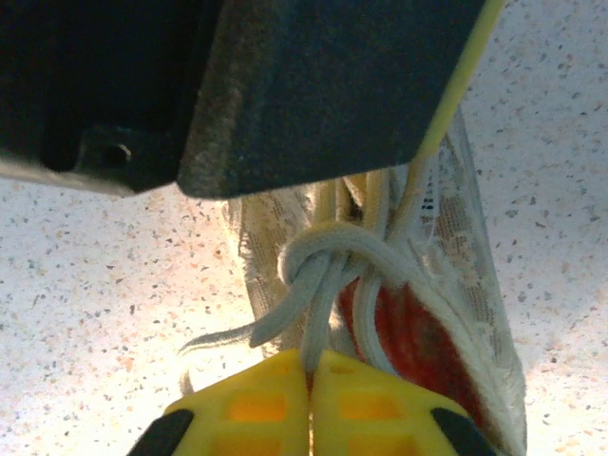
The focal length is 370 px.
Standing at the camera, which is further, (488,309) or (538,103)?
(538,103)

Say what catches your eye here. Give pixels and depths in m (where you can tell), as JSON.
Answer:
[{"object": "sneaker", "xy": [465, 285], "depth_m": 0.102}, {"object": "laces", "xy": [328, 252]}]

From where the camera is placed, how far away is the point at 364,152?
0.176 ft

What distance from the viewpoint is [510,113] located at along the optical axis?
153 millimetres

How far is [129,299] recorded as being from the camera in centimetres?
16.8

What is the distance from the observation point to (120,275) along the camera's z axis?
169mm

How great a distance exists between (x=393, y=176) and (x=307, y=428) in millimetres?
60

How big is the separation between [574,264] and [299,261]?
0.13 m

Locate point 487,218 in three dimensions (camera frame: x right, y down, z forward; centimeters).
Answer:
(7.5, -0.5, 15.2)

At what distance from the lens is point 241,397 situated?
0.07 m

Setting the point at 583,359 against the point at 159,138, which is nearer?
the point at 159,138

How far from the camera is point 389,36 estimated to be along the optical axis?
0.05m

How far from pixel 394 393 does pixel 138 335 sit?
0.14 metres

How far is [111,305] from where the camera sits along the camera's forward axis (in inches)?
6.64

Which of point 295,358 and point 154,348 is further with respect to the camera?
point 154,348

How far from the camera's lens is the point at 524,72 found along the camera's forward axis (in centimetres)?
15.2

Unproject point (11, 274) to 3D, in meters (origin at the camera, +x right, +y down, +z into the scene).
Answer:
(-0.139, 0.020, 0.174)

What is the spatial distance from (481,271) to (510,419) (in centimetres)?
3.9
